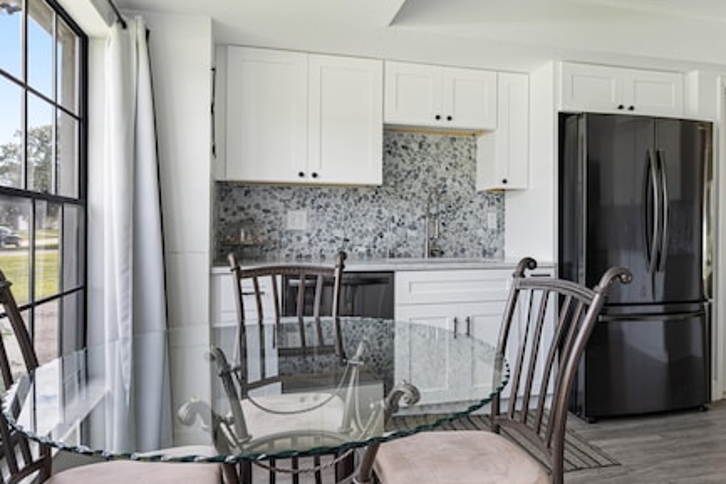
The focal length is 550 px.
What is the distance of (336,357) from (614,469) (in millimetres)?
1631

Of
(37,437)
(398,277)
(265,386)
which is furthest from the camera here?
(398,277)

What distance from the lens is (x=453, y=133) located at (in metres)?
3.88

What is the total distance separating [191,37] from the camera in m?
2.89

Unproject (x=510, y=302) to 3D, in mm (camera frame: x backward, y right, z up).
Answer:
(-1893, 519, -212)

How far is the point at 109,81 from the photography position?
258 centimetres

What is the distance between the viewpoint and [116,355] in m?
1.74

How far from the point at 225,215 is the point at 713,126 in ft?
10.6

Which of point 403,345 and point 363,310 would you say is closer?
point 403,345

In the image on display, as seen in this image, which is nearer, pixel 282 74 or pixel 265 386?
pixel 265 386

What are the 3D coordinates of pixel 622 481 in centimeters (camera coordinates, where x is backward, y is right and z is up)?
(-239, 118, -109)

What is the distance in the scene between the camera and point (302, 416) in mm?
1261

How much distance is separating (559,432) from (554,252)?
215 centimetres

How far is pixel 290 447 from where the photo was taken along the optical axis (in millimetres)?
1041

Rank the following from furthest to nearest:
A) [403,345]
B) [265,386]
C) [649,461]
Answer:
[649,461] → [403,345] → [265,386]

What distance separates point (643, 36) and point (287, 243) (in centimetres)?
255

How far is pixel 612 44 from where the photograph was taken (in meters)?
3.23

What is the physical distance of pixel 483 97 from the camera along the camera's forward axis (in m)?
3.62

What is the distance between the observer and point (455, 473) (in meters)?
1.41

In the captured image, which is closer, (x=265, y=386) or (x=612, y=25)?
(x=265, y=386)

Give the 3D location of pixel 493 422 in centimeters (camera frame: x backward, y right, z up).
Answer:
(-184, 45, -62)

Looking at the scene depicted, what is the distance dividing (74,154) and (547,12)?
8.63 ft

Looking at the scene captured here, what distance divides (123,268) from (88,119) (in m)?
0.75
